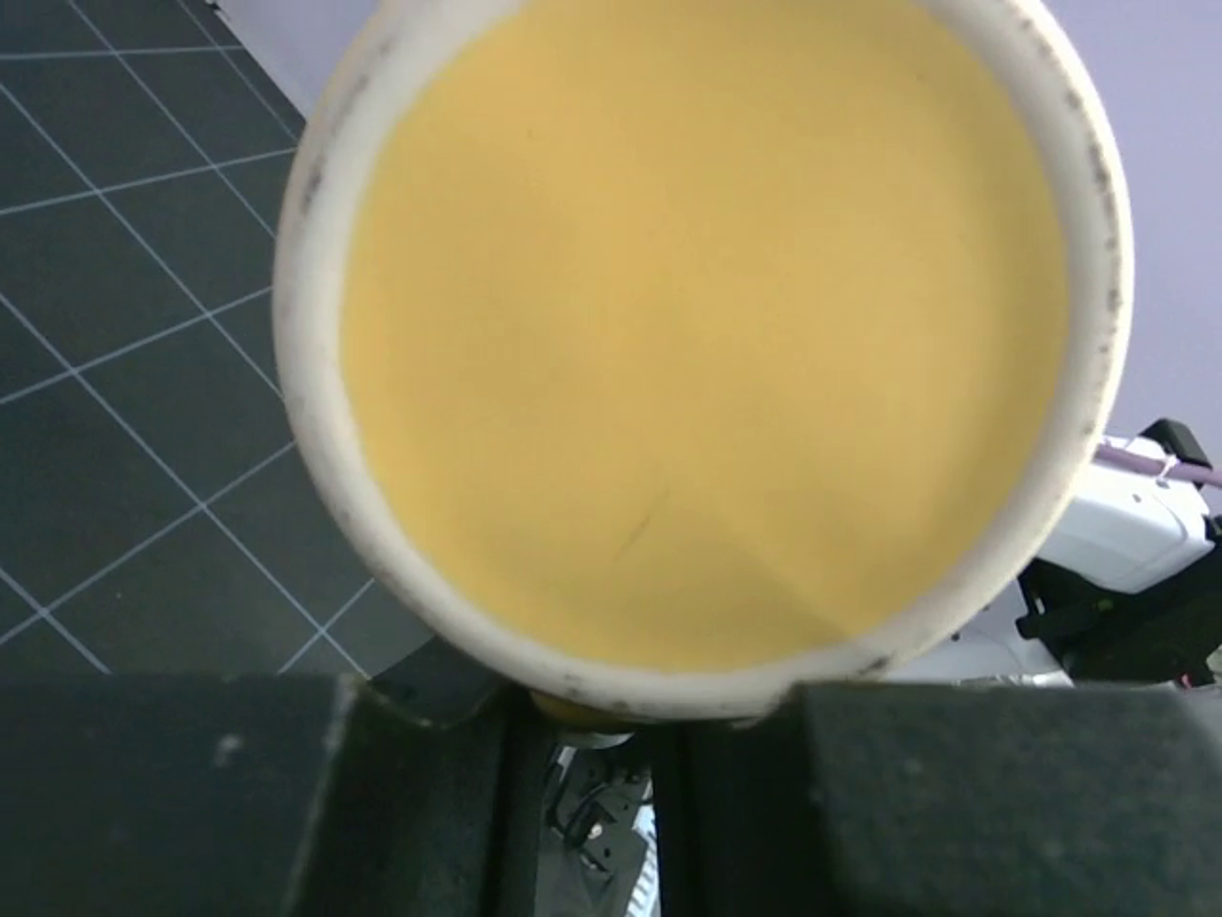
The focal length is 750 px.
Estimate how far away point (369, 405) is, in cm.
7.4
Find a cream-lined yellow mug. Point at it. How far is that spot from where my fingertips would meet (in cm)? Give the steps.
Where the fingertips would meet: at (595, 554), depth ≈ 14.9 cm
Cream-lined yellow mug: at (701, 319), depth ≈ 7.3 cm
Forward = object depth - fingertip depth = 7.3 - 14.9 = -7.6 cm
Right of the fingertips ≈ 1.2 cm
Down from the fingertips ≈ -3.2 cm
Total distance = sqrt(forward^2 + right^2 + down^2) = sqrt((-7.6)^2 + 1.2^2 + (-3.2)^2) = 8.3 cm
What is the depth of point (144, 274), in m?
0.511
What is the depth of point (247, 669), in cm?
44.1
